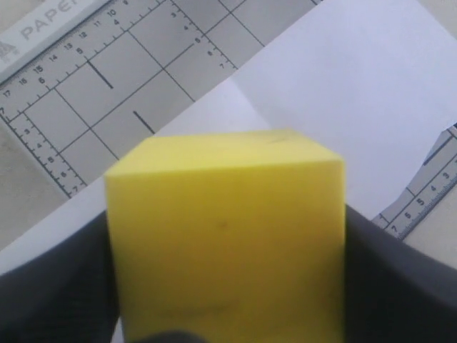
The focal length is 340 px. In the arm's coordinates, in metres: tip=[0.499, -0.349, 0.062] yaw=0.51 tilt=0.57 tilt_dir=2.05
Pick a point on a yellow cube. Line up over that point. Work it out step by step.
Yellow cube: pixel (226, 221)
Where the gripper would land: (222, 236)
Gap right in the picture ≈ -0.001 m
Gap up in the picture ≈ 0.004 m
Picture right, in the arm's axes = (cos(yaw), sin(yaw)) = (cos(0.51), sin(0.51)) = (0.873, 0.488)
Picture up, in the arm's axes = (-sin(yaw), cos(yaw)) = (-0.488, 0.873)
Move = gap right · picture right + gap up · picture up = -0.001 · (0.873, 0.488) + 0.004 · (-0.488, 0.873) = (-0.003, 0.003) m
Goal = tip + move = (0.499, -0.349) + (-0.003, 0.003) = (0.496, -0.346) m
Length of the move = √((-0.003)² + 0.003²) = 0.004 m
Lined up already (within 0.02 m)? 0.004 < 0.02, so yes
